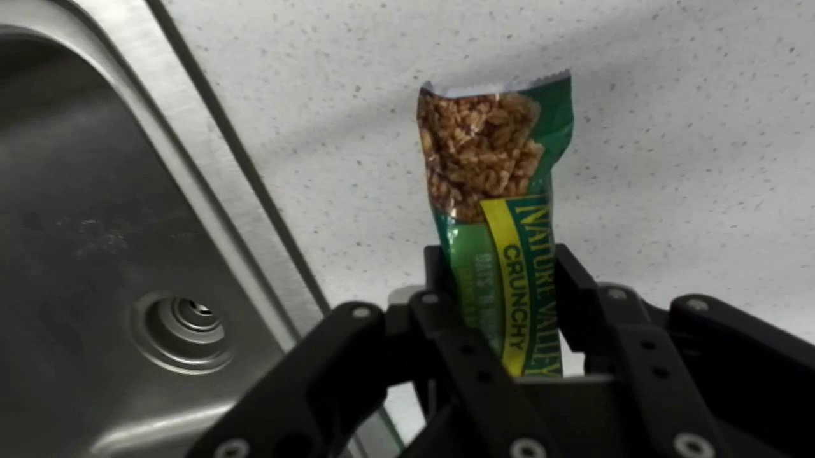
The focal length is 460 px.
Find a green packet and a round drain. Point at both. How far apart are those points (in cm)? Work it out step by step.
Green packet: at (496, 128), depth: about 13.9 cm
Round drain: at (179, 334), depth: about 52.1 cm
Offset in the image plane: about 32.4 cm
Depth offset = 52.1 - 13.9 = 38.2 cm
Distance = sqrt(offset in the image plane^2 + depth offset^2) = sqrt(32.4^2 + 38.2^2) = 50.1 cm
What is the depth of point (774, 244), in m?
0.29
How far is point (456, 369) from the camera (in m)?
0.09
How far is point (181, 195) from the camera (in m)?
0.28
